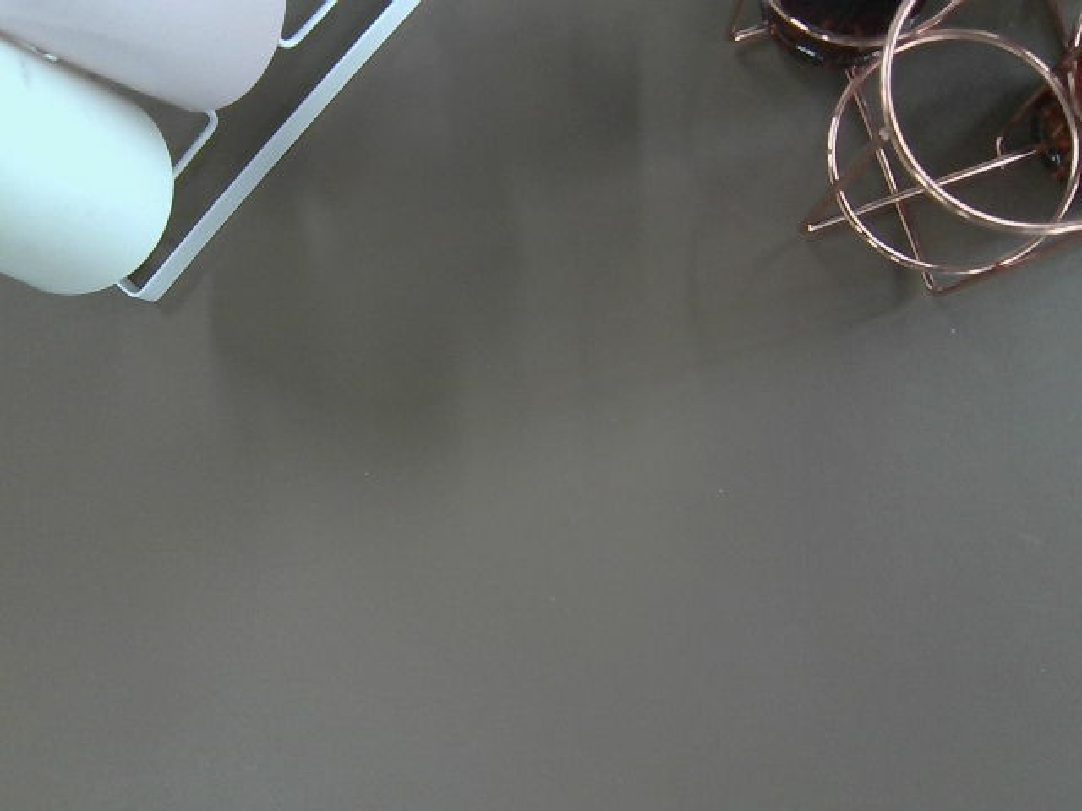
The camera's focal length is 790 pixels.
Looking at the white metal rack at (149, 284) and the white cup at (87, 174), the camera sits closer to the white cup.
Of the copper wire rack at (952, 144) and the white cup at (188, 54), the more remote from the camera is the copper wire rack.
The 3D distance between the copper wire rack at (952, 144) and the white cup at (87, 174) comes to 33 centimetres.
